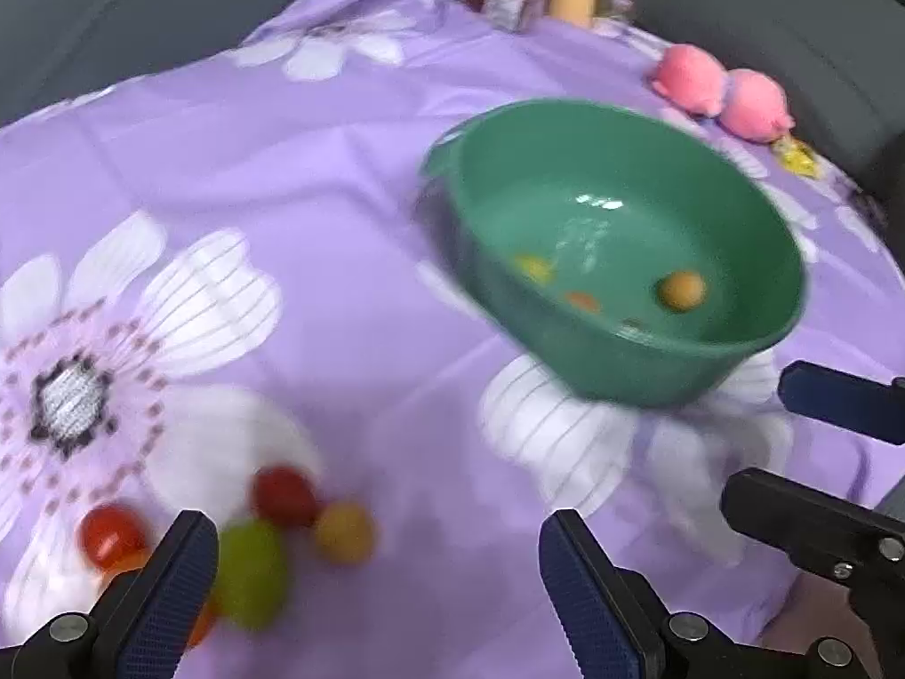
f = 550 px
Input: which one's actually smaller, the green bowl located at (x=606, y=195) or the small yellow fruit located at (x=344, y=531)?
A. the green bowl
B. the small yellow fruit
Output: B
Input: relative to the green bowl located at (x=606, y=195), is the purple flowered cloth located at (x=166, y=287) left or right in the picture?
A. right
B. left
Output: B
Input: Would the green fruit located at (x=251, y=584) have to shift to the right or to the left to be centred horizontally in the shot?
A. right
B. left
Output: A
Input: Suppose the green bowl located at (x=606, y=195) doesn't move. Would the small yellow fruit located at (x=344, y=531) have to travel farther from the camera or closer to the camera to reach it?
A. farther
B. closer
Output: A
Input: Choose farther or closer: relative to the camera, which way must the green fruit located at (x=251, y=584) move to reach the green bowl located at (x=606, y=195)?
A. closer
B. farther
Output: B
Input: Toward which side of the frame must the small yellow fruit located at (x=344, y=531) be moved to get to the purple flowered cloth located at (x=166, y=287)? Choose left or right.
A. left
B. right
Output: A
